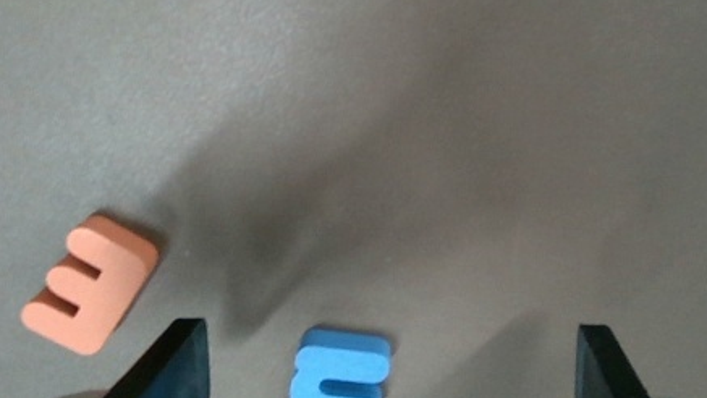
Question: Which way and how far, horizontally and vertically, to line the fingers up with the orange letter?
1. left: 72 mm, up: 24 mm
2. right: 72 mm, up: 24 mm
3. left: 72 mm, down: 24 mm
4. right: 72 mm, down: 24 mm
Answer: 1

